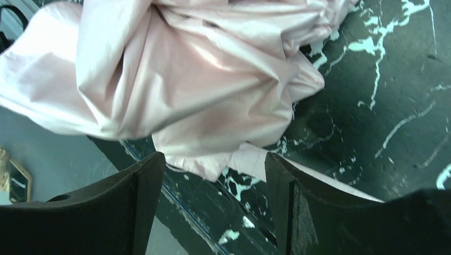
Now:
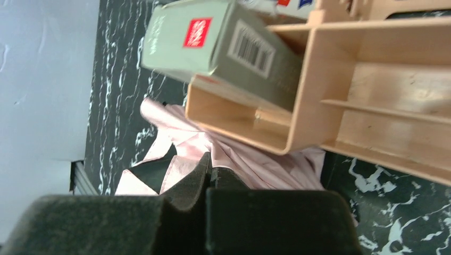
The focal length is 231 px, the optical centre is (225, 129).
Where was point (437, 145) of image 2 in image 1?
out of view
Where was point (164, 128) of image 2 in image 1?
out of view
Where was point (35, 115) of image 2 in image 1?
out of view
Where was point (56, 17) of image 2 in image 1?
out of view
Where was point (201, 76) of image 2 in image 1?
out of view
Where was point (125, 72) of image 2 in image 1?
out of view
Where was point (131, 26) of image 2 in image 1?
out of view
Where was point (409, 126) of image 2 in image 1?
out of view
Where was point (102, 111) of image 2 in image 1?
out of view
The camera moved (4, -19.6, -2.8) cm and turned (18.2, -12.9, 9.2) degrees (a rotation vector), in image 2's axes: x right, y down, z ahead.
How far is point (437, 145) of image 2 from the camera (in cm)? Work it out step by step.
In image 1: out of view, so can't triangulate
Depth by eye ≈ 13.5 cm
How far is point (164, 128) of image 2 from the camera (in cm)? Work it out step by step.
In image 1: out of view, so can't triangulate
Depth by eye ≈ 17.7 cm
